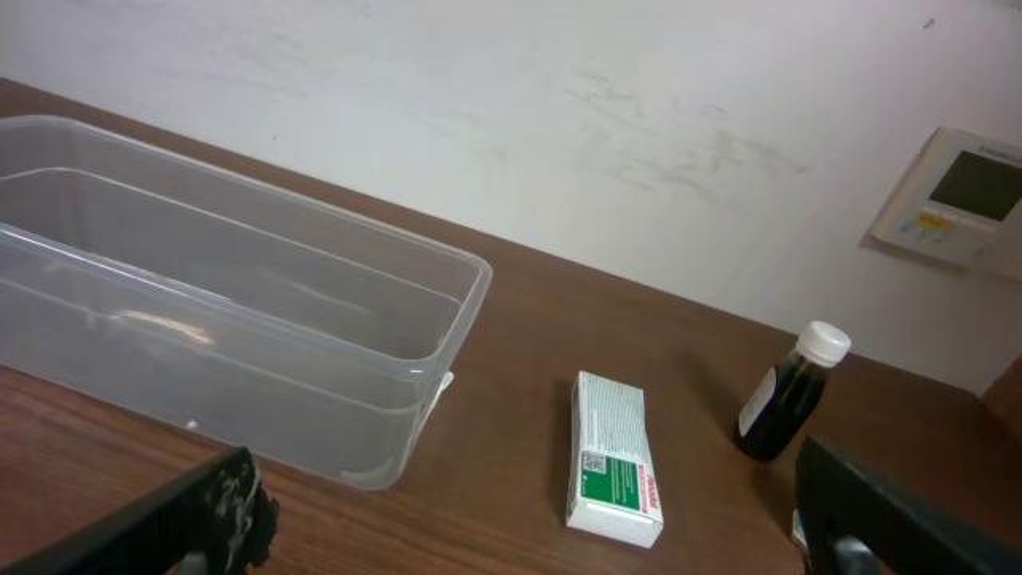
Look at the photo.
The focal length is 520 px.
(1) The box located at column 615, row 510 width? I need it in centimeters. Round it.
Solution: 5 cm.
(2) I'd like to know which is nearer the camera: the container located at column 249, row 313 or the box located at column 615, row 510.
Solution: The container.
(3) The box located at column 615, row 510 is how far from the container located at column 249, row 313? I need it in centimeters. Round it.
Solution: 22 cm.
